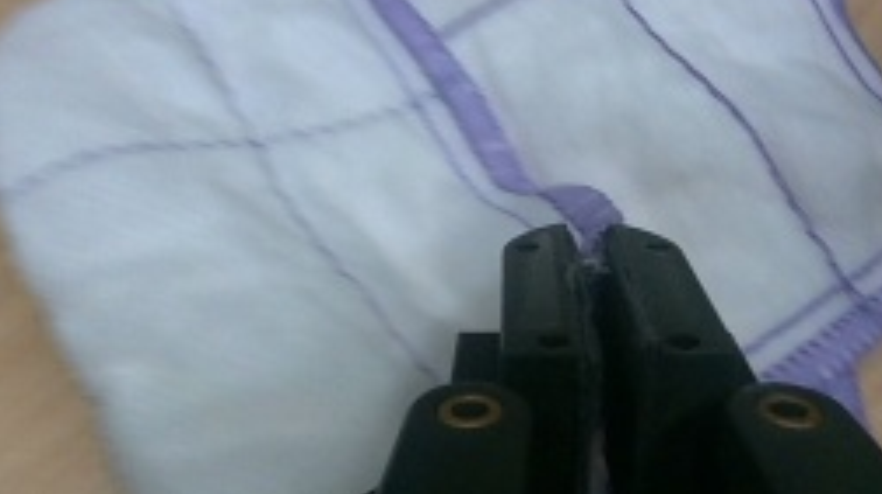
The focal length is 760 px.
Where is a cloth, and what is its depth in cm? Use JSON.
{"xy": [407, 68], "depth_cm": 15.7}
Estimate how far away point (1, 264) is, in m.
0.158
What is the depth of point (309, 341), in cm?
11.8
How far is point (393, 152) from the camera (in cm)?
14.6
